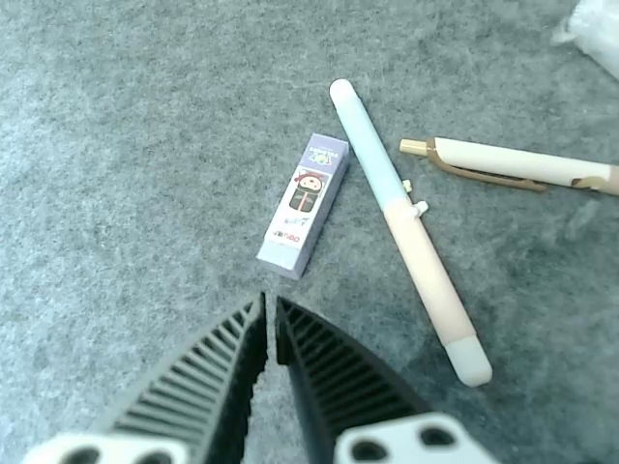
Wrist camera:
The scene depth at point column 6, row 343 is 194 millimetres.
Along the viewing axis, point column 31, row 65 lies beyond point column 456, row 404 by 89 millimetres.
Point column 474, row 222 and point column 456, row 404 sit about 70 millimetres from each other.
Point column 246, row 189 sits 200 millimetres from the camera.
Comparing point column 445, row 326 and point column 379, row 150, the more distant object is point column 379, row 150.
